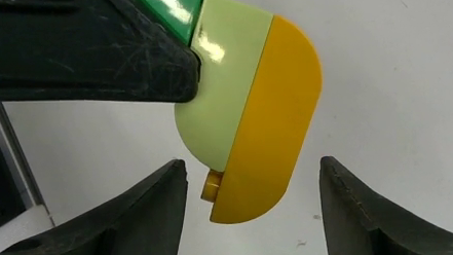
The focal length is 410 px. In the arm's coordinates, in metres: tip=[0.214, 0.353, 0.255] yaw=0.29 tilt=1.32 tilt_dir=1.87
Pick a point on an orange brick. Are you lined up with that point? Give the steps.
Orange brick: at (270, 122)
Spot straight below the gripper: (252, 167)
Gap right in the picture ≈ 0.008 m
Gap up in the picture ≈ 0.001 m
Picture right, in the arm's axes = (cos(yaw), sin(yaw)) = (cos(0.29), sin(0.29)) = (0.958, 0.286)
Picture up, in the arm's axes = (-sin(yaw), cos(yaw)) = (-0.286, 0.958)
Move = gap right × picture right + gap up × picture up = 0.008 × (0.958, 0.286) + 0.001 × (-0.286, 0.958) = (0.007, 0.003) m
Goal = tip + move = (0.214, 0.353) + (0.007, 0.003) = (0.221, 0.356) m
Length of the move = √(0.007² + 0.003²) = 0.008 m
Lined up (within 0.02 m)? 0.008 < 0.02, so yes
